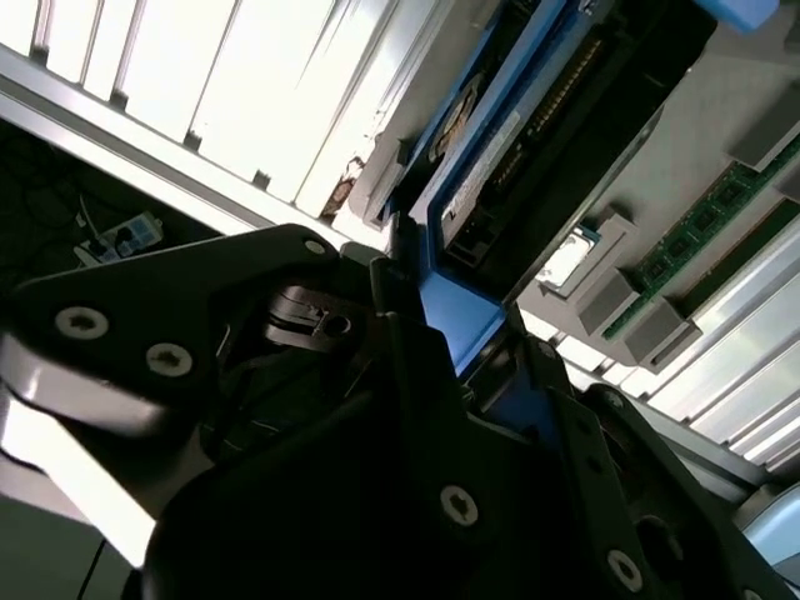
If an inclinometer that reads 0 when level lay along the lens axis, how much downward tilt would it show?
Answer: Approx. 59 deg.
